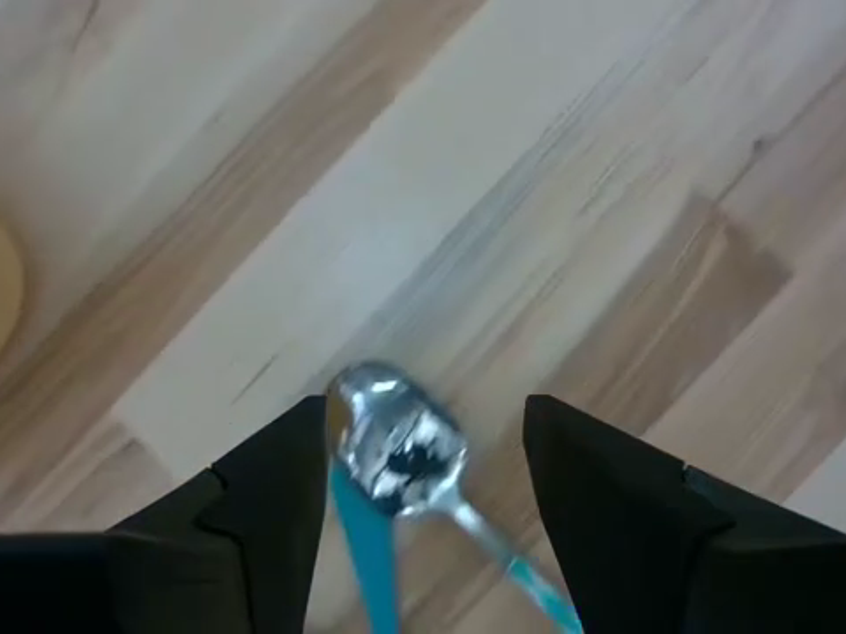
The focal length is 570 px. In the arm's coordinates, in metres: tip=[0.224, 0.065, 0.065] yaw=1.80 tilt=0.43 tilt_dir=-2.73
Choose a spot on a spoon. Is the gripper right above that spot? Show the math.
Spoon: at (395, 439)
Spot straight below the gripper: (428, 398)
Offset right in the image ≈ -0.010 m
Offset up in the image ≈ -0.013 m
Image right, in the arm's axes = (cos(yaw), sin(yaw)) = (cos(1.80), sin(1.80)) = (-0.227, 0.974)
Image up, in the arm's axes = (-sin(yaw), cos(yaw)) = (-0.974, -0.227)
Move = offset right · image right + offset up · image up = -0.010 · (-0.227, 0.974) + (-0.013) · (-0.974, -0.227) = (0.015, -0.007) m
New position = tip + move = (0.224, 0.065) + (0.015, -0.007) = (0.239, 0.058) m
Distance to move = √(0.015² + (-0.007)²) = 0.017 m
Lined up (within 0.02 m)? 0.017 < 0.02, so yes
